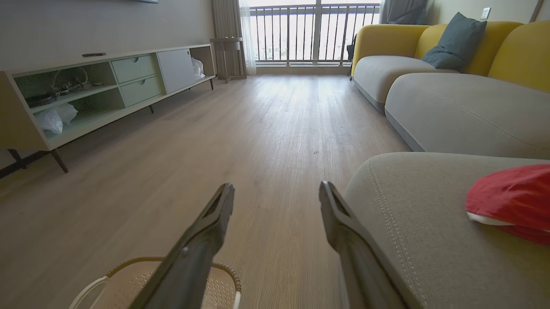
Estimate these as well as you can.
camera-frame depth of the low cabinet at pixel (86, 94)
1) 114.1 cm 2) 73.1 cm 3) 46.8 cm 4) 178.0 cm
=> 1) 114.1 cm
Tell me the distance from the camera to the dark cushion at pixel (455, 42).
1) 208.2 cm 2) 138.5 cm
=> 2) 138.5 cm
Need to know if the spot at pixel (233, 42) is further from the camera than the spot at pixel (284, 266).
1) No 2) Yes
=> 2) Yes
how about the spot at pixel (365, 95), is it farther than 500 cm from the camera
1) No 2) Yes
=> 1) No
